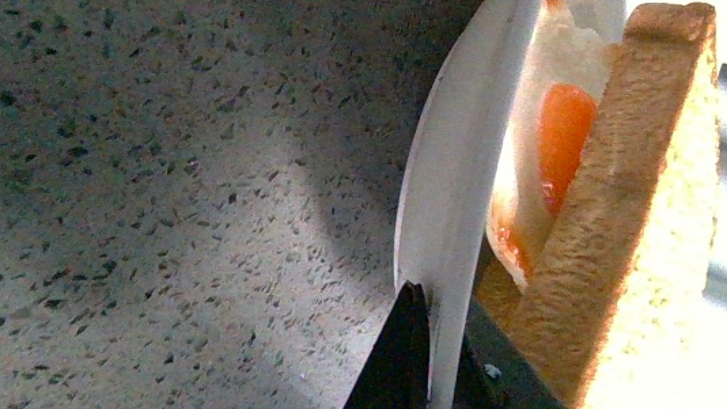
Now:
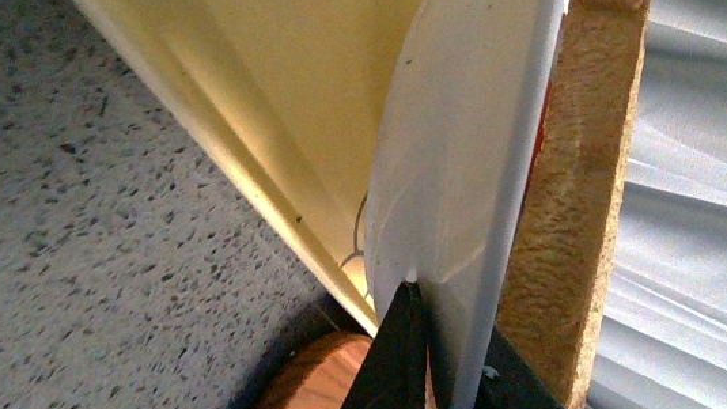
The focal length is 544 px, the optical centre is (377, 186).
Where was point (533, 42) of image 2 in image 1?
moved
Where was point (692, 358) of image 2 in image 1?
out of view
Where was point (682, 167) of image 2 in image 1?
out of view
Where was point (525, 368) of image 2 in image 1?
on the gripper
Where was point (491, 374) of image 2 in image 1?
on the gripper
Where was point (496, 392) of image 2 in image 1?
on the gripper
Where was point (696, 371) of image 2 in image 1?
out of view
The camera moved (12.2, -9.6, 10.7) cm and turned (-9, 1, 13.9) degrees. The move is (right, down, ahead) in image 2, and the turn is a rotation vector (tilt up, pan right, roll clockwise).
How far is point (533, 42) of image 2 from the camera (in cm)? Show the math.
Same point in image 1: it moved, so can't triangulate
Depth by eye: about 6.5 cm
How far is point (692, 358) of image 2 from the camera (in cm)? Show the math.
Same point in image 1: out of view, so can't triangulate
Depth by eye: about 63.0 cm
